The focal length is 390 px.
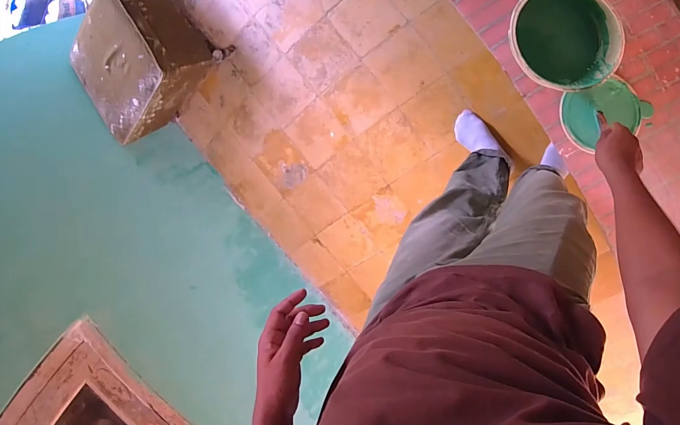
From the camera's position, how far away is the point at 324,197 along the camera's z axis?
1498mm

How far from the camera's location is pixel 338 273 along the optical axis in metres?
1.63

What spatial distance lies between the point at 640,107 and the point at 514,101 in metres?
0.47

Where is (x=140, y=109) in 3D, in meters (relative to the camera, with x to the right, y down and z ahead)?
(-0.736, -0.391, 1.247)

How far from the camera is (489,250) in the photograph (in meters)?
0.53

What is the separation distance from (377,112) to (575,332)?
40.35 inches

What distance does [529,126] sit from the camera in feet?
3.48

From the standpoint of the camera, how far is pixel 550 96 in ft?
2.22

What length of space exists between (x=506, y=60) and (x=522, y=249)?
40.9 centimetres

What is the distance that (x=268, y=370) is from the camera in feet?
1.32

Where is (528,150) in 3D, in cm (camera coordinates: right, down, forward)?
(56.9, -20.8, 109.0)

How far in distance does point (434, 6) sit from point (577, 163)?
0.66 metres

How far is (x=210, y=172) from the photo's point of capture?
5.328 ft

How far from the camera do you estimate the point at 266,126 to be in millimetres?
1482

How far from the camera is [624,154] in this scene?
0.45 m

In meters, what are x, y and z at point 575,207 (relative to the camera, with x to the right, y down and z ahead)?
(0.405, -0.020, 0.587)
